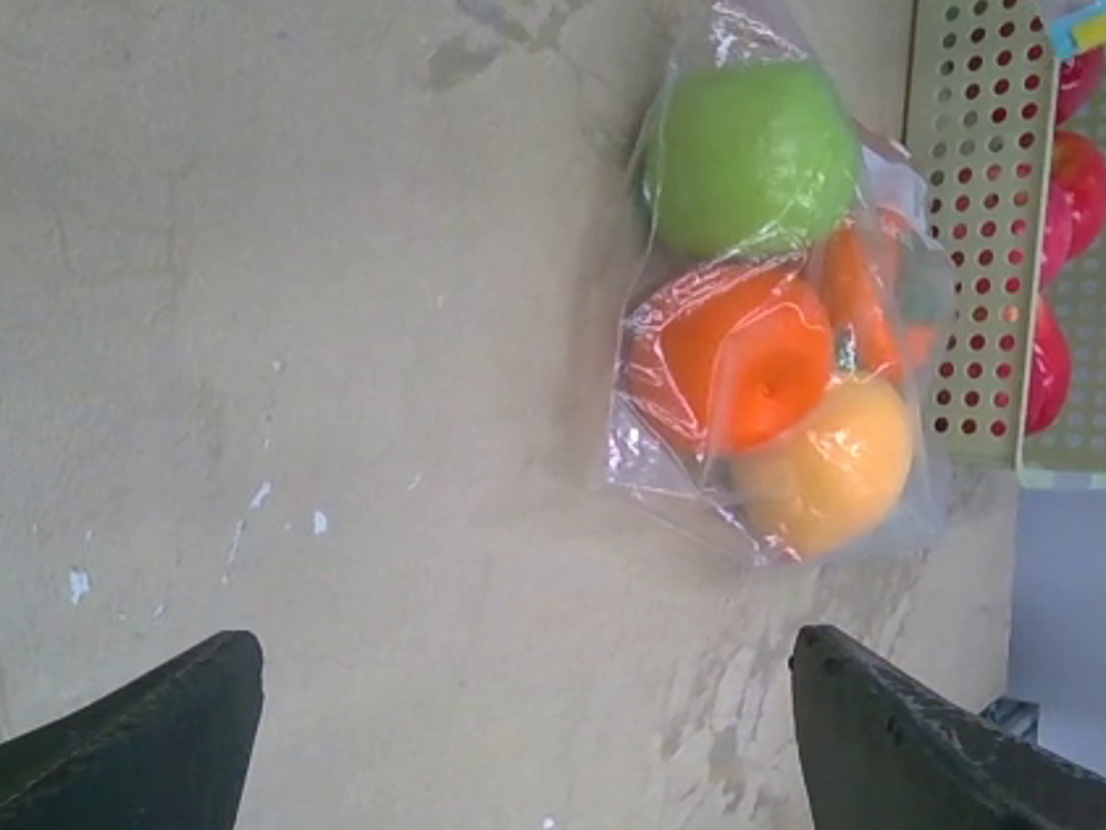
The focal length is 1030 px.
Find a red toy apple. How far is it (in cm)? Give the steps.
Location: (1083, 177)
Endpoints: (1081, 135), (1081, 250)
Apparent size = 250 - 135 = 115 px
Real size ≈ 6.8 cm
Depth = focal length · real size / apparent size = 1030 · 6.8 / 115 = 60.9 cm
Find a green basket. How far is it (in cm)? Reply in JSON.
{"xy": [983, 66], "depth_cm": 53.7}
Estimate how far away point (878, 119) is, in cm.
55.0
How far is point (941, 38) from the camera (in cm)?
55.5
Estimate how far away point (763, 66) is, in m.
0.352
